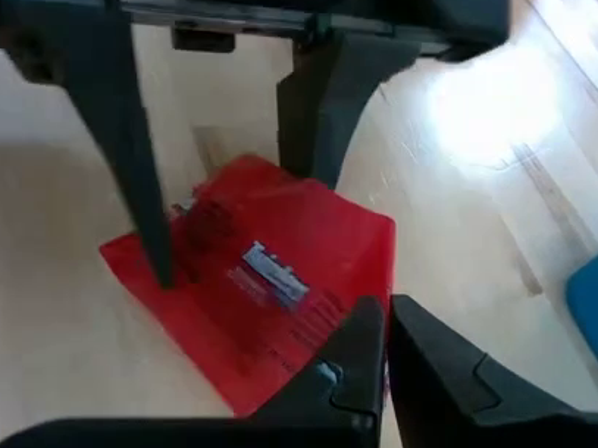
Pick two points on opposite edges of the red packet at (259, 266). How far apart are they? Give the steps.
Real span ≈ 6.6 cm
Opposite edges: (171, 334), (347, 201)
Apparent span = √((347 − 171)² + (334 − 201)²) = 221 px
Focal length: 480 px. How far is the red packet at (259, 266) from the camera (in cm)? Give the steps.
Depth = focal length × real span ÷ apparent span = 480 × 6.6 ÷ 221 = 14.3 cm
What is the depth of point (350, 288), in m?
0.125
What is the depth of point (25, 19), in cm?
10.2
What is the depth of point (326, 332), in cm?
12.2
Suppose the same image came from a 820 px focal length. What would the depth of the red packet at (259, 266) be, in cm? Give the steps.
Depth = focal length × real span ÷ apparent span = 820 × 6.6 ÷ 221 = 24.5 cm
